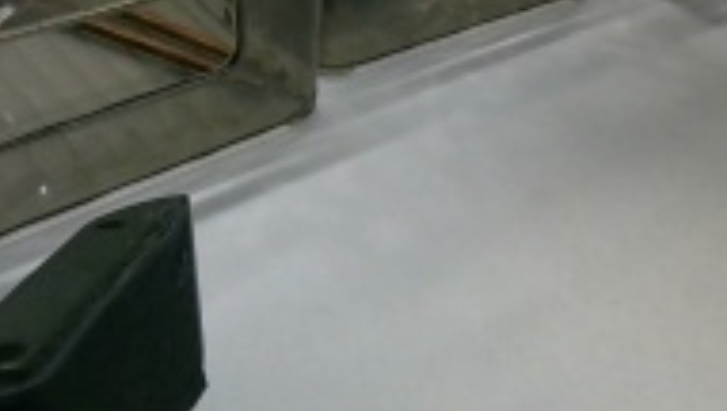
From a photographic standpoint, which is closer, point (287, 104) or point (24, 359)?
point (24, 359)

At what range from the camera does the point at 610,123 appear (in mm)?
301

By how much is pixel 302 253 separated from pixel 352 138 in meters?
0.056

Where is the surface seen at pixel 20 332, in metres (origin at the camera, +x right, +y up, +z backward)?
(-0.028, -0.010, -0.070)

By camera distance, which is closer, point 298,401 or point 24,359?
point 24,359

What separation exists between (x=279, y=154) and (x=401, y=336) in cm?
8.1

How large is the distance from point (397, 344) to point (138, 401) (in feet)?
0.473

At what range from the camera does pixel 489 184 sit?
0.270 meters

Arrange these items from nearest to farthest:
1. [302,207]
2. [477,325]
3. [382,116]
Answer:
[477,325], [302,207], [382,116]

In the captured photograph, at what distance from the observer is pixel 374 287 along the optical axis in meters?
0.235

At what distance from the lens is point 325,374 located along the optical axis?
0.697 ft

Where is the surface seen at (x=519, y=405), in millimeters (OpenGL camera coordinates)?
(40, -51, -210)

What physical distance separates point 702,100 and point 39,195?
0.792ft

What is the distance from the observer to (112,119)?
23.3 cm

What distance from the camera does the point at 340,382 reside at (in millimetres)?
211

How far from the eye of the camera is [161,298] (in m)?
0.087

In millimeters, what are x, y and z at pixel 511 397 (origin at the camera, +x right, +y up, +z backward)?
(39, -49, -211)

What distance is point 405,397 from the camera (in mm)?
209

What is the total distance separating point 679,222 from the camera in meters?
0.265

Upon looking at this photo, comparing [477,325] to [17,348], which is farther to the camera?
[477,325]

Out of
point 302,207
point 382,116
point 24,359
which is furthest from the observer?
point 382,116

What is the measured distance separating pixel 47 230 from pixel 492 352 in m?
0.128

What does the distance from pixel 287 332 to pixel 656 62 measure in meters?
0.204
